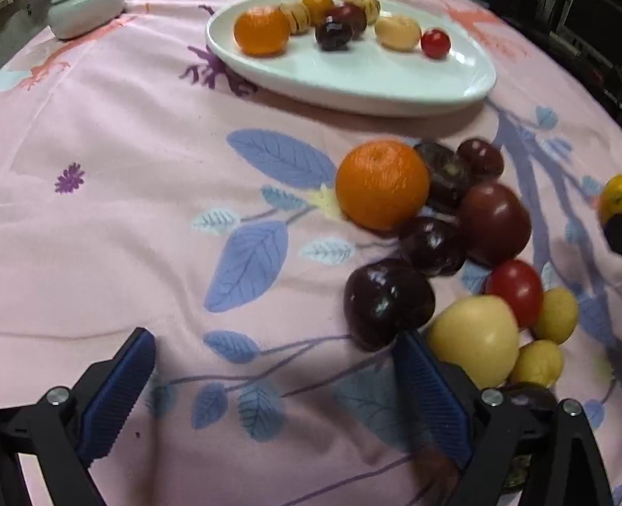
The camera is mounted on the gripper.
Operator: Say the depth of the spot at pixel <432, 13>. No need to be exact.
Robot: 35 cm
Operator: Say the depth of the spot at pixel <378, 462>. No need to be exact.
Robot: 10 cm
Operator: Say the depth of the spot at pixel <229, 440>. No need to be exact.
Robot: 10 cm
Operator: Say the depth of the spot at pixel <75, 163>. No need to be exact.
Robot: 17 cm
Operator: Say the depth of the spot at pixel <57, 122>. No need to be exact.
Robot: 19 cm
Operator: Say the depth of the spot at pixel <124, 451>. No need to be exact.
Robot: 9 cm
